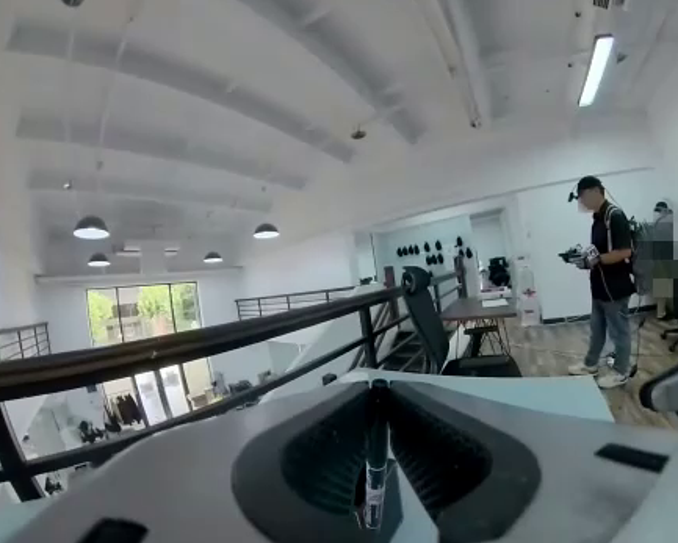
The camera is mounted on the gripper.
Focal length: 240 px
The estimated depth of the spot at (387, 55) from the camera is 2.3 m.
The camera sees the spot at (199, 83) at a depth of 2.4 m.
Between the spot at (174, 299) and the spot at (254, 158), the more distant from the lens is the spot at (174, 299).
